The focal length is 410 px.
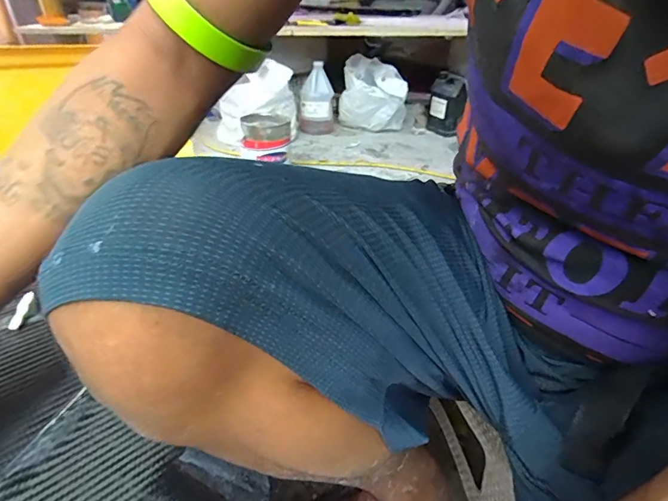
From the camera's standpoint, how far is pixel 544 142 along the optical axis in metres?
0.205

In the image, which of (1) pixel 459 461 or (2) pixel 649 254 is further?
(1) pixel 459 461

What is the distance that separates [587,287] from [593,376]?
3.31 inches

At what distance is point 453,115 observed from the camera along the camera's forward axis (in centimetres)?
182.5

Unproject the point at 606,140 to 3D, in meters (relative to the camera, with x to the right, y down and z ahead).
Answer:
(0.118, -0.048, 0.179)

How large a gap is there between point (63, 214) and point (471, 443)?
1.795 ft

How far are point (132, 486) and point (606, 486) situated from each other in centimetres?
28.2

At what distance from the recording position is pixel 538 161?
0.219 m

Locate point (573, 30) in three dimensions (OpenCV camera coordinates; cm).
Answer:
(9.6, -8.8, 16.6)

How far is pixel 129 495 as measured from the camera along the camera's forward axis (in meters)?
0.246

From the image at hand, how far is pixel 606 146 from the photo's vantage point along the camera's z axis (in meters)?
0.179

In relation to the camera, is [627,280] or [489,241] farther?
[489,241]

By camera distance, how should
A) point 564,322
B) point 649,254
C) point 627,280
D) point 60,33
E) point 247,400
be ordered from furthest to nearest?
point 60,33 > point 564,322 > point 627,280 > point 649,254 > point 247,400

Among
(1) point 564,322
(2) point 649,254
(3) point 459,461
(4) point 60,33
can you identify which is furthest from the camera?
(4) point 60,33

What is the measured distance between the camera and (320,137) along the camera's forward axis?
1.748 meters

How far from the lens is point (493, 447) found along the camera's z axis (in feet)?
1.402

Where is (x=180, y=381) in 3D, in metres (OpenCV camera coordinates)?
(-0.057, 0.049, 0.154)

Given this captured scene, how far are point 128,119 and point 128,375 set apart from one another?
0.592ft

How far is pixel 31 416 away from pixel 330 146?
1503mm

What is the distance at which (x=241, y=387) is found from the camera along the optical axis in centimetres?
17.5

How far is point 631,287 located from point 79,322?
29.3 centimetres

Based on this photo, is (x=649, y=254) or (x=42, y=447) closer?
(x=649, y=254)

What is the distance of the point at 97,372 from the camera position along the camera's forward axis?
5.76 inches
